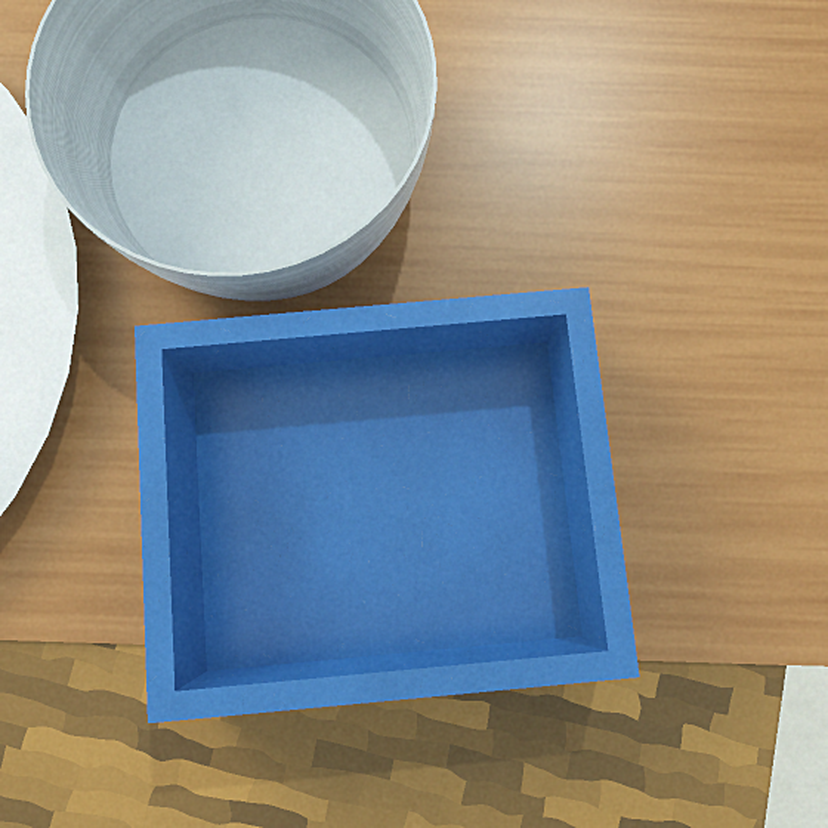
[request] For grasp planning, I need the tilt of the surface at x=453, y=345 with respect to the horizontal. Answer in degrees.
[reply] 88
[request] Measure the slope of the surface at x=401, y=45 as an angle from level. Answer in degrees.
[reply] 80
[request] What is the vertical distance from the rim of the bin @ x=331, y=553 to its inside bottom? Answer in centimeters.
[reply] 3.5
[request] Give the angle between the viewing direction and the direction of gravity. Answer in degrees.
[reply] 9
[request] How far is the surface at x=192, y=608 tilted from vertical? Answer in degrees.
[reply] 0
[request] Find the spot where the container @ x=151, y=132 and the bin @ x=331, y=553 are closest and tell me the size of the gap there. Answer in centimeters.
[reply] 1.0
